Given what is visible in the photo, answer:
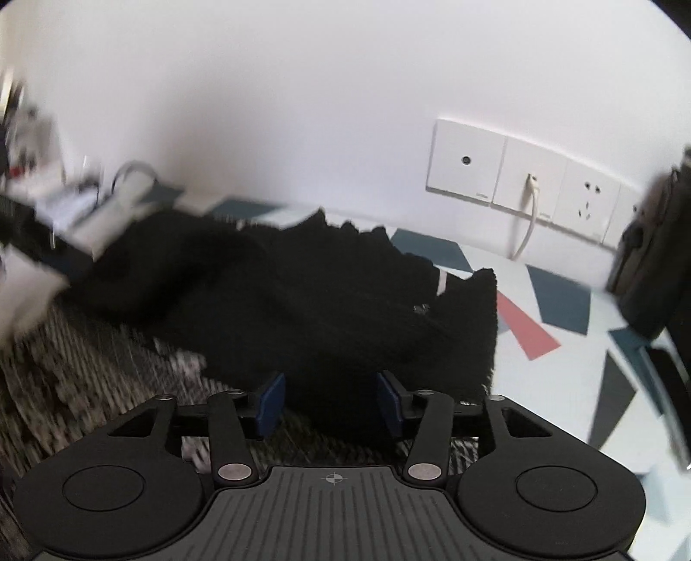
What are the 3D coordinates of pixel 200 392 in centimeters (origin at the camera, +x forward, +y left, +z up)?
(16.2, 7.5, -5.0)

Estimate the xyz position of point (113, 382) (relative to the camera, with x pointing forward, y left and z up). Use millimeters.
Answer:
(169, 145, -52)

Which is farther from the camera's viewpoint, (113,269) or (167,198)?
(167,198)

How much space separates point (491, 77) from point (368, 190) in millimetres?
205

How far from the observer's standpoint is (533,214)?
322 mm

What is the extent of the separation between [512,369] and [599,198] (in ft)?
0.859

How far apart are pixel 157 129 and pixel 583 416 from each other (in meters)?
0.637

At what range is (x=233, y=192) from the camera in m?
0.428

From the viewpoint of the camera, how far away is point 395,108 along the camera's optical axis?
0.310 metres

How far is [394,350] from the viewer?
16.7cm

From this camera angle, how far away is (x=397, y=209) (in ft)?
1.256

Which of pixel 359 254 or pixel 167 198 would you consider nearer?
pixel 359 254

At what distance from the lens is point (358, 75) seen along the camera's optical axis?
0.299 meters

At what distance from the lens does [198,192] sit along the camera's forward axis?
0.427 meters

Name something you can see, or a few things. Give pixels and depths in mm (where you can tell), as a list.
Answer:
- white cable (534,209)
- white wall socket panel (523,181): 306 mm

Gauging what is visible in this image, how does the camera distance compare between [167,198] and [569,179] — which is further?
[167,198]

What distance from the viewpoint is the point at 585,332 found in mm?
243

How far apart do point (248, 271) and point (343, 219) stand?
0.177 meters
